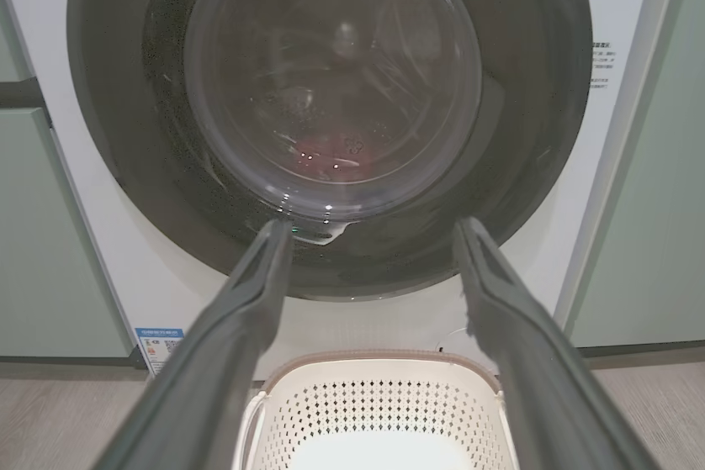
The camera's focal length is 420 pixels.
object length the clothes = 9.4 cm
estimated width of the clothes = 5.8 cm
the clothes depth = 47.7 cm
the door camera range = 47.1 cm
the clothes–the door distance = 9.8 cm
